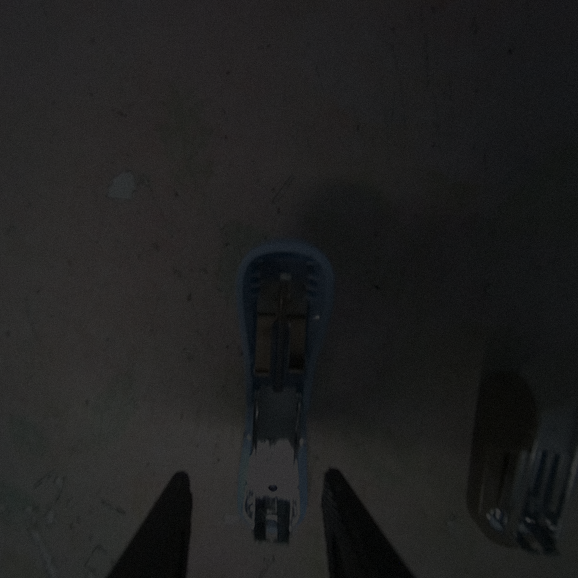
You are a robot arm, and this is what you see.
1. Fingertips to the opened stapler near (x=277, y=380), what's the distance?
0.03 meters
